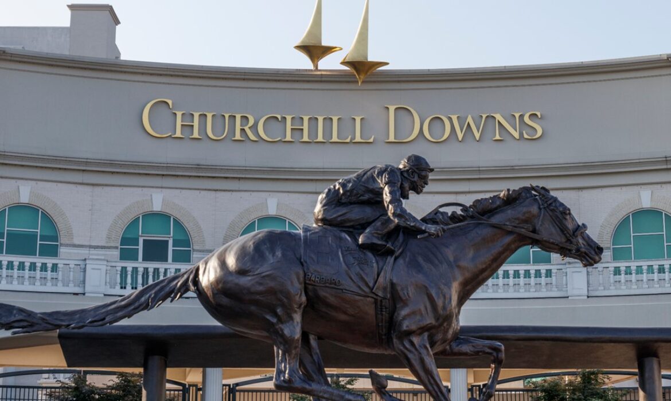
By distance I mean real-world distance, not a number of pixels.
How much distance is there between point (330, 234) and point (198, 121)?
78.2 ft

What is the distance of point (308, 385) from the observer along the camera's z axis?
28.1 feet

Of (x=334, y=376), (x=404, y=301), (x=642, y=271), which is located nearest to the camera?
(x=404, y=301)

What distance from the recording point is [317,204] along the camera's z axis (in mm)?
9422

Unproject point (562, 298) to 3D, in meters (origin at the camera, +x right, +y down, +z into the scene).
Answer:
(5.93, 2.57, 29.22)

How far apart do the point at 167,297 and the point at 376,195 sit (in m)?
1.91

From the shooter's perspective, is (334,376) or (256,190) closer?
(334,376)

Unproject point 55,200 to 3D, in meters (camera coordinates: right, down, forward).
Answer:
(-7.68, 0.01, 30.70)

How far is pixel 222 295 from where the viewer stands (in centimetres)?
873

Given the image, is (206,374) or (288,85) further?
(288,85)

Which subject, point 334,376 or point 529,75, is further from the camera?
point 529,75

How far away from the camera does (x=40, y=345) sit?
21.7 meters

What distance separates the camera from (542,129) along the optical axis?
3219 centimetres

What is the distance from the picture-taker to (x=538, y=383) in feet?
70.1

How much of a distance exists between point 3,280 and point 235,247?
20.6m

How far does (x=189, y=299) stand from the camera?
29531mm

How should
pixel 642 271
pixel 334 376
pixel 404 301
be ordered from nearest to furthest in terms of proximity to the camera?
pixel 404 301 < pixel 334 376 < pixel 642 271

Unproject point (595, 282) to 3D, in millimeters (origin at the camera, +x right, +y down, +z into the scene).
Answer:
(6790, 2153, 29312)

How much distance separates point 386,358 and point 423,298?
2.45 meters

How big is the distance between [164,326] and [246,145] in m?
22.1

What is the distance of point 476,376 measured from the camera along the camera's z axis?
3081 cm

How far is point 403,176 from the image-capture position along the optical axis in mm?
9258

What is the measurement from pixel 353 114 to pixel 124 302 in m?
23.7
